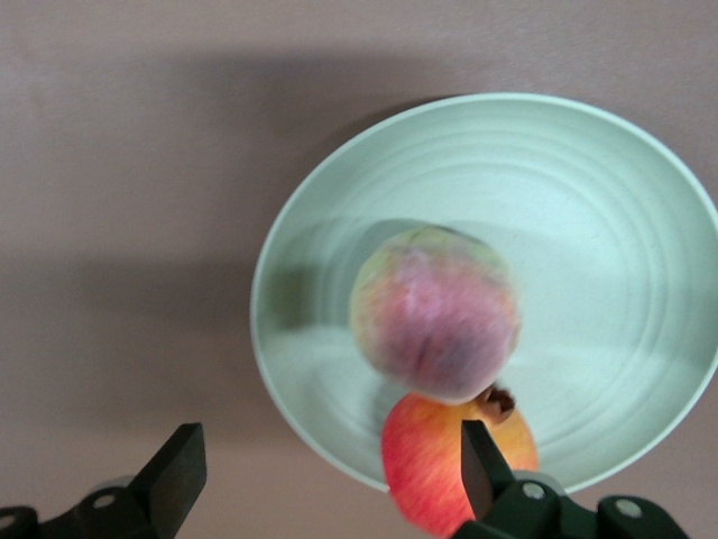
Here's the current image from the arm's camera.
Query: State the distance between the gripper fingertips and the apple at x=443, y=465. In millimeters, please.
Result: 69
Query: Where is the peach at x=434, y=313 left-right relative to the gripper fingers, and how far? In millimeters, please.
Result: right by 40
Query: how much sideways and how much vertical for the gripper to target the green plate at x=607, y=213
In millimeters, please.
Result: right by 127 and up by 82
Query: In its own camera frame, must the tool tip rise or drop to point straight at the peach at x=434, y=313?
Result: up
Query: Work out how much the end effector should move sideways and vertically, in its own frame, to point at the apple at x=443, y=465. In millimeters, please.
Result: right by 49 and down by 35
